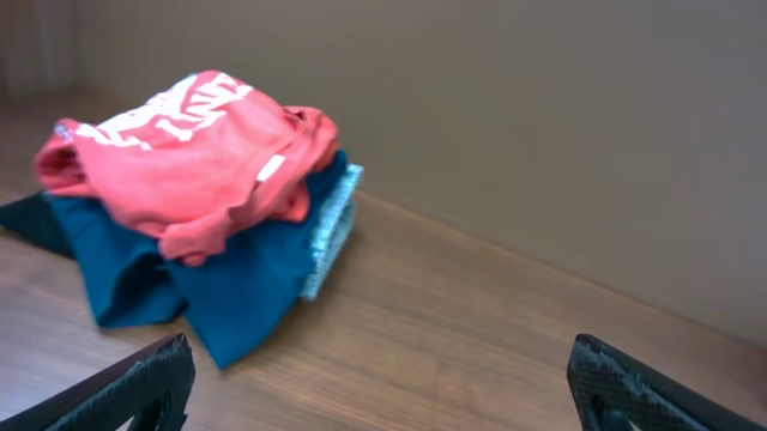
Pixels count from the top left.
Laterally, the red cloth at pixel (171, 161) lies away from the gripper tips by 16.8cm to the left.
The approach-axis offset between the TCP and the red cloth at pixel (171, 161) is 22.4cm.
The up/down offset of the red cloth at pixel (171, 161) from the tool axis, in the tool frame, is 2.3cm down.
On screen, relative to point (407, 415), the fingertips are higher.
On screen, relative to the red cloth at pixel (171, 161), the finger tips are lower.
